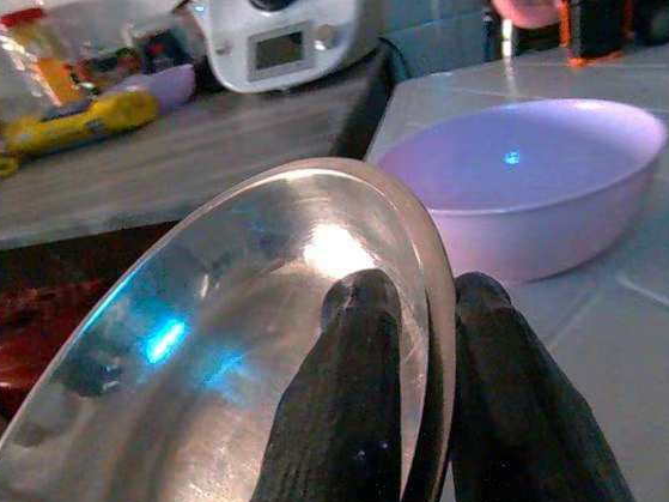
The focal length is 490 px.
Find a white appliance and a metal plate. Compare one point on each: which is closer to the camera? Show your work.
White appliance: pixel (277, 34), depth ~ 78.1 cm
Metal plate: pixel (131, 453), depth ~ 16.6 cm
Comparison: 16.6 < 78.1
Answer: metal plate
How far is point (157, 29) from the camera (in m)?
0.987
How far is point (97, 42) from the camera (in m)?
1.023
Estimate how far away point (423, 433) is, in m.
0.073
